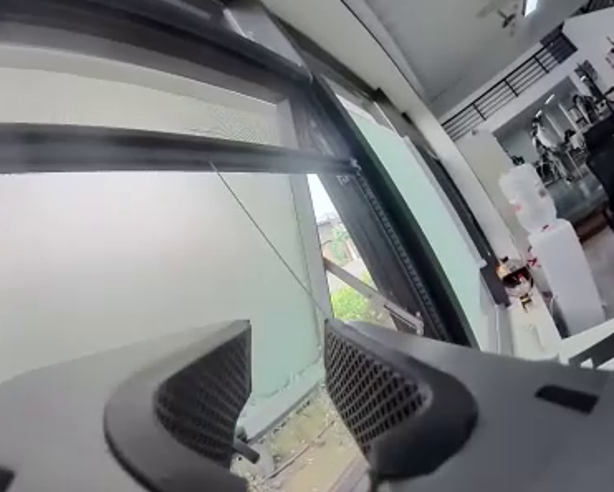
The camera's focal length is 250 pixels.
What's the camera depth reading for the surface at (x=503, y=135)?

4.040 metres

What is the direct line distance between the surface at (x=449, y=101) and the surface at (x=503, y=135)?

1.904 metres

distance from camera to the surface at (x=134, y=368)?

0.066 metres

Looking at this photo, what's the depth of the surface at (x=449, y=101)?

3.257 metres

How far is the surface at (x=335, y=219) from me, looking through this camera?

0.670 metres

What's the distance to the surface at (x=283, y=166) from the camera position?

0.360 metres

How much extra distance from the camera does the surface at (x=421, y=48) have compared with the surface at (x=176, y=30)?

1.700 metres

